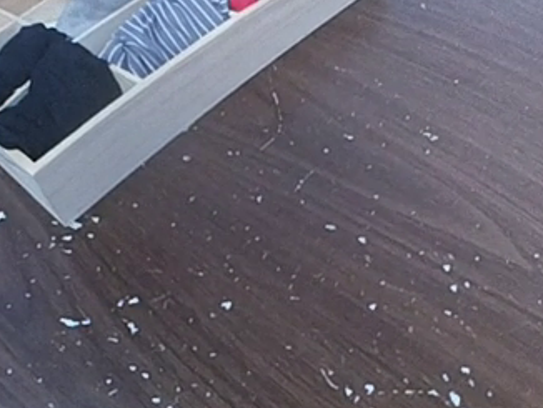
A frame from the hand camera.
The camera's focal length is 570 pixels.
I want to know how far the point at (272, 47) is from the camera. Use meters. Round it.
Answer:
0.40m.
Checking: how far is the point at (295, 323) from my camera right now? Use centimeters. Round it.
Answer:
27cm.
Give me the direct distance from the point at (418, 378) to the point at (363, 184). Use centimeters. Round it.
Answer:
12cm.
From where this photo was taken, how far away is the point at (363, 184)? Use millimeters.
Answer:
321mm.
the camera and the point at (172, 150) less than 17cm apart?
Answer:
No.
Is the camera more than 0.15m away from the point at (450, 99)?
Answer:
Yes.
